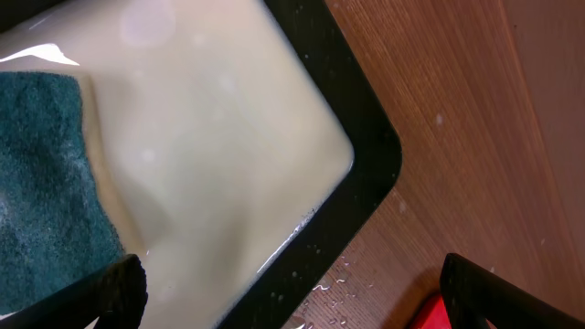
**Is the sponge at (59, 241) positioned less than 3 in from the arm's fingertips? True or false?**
false

